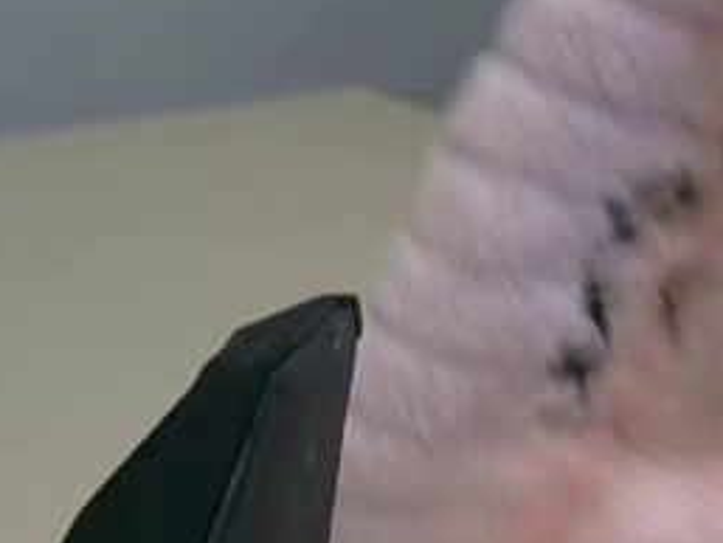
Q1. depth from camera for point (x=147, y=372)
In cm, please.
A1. about 59.4 cm

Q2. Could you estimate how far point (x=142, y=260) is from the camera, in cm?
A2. about 73.2 cm

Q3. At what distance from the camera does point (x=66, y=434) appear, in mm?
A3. about 536 mm

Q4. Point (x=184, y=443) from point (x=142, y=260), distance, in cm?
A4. about 64.9 cm

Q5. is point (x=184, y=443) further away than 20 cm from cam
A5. no

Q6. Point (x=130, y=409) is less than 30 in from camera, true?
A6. yes

